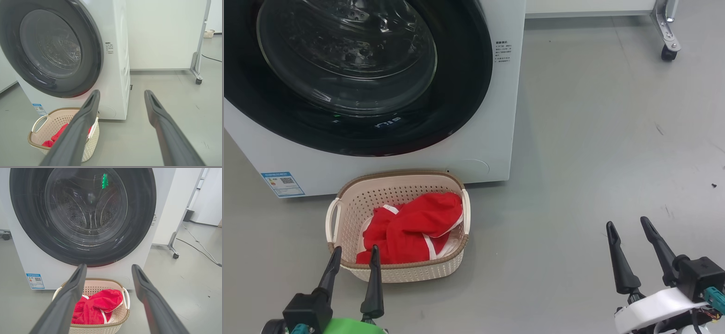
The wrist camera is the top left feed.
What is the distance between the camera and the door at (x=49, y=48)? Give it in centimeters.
54.4 centimeters
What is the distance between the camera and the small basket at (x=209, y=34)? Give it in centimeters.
225.9 centimeters
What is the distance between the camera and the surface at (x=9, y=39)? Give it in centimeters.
50.7 centimeters
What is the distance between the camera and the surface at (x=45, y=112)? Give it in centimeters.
72.8 centimeters
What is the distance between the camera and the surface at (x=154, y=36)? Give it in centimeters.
94.0 centimeters
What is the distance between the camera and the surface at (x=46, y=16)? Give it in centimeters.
45.5 centimeters
